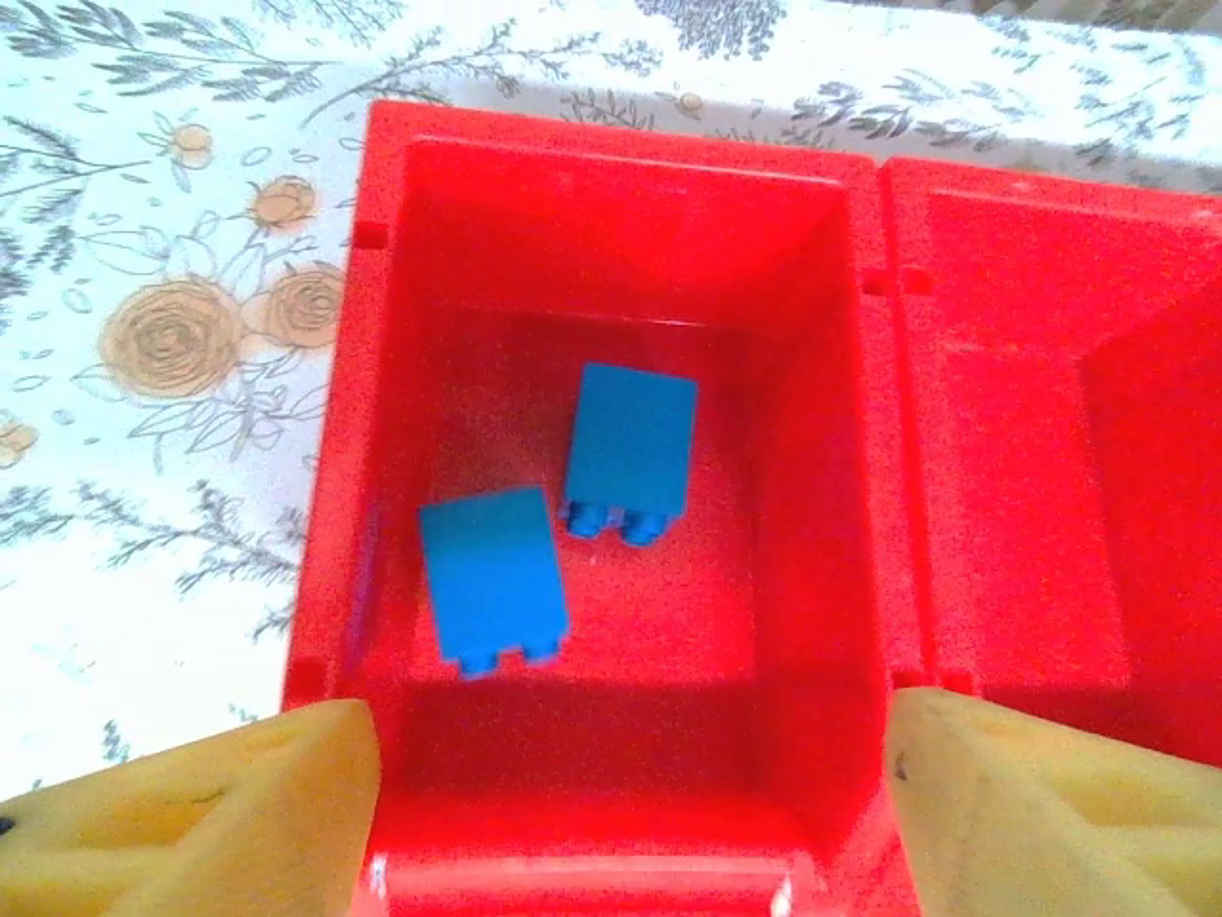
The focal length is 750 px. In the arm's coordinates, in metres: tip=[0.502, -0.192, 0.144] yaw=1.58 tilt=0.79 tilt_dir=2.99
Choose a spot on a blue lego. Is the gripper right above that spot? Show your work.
Blue lego: pixel (489, 549)
Where the gripper would land: (562, 721)
Gap right in the image ~ -0.022 m
Gap up in the image ~ 0.040 m
Image right, in the arm's axes = (cos(yaw), sin(yaw)) = (cos(1.58), sin(1.58)) = (-0.009, 1.000)
Image up, in the arm's axes = (-sin(yaw), cos(yaw)) = (-1.000, -0.009)
Move = gap right * image right + gap up * image up = -0.022 * (-0.009, 1.000) + 0.040 * (-1.000, -0.009) = (-0.040, -0.022) m
New position = tip + move = (0.502, -0.192) + (-0.040, -0.022) = (0.462, -0.214) m
Distance to move = sqrt((-0.040)**2 + (-0.022)**2) = 0.046 m
Lined up (within 0.02 m)? 0.046 >= 0.02, so no
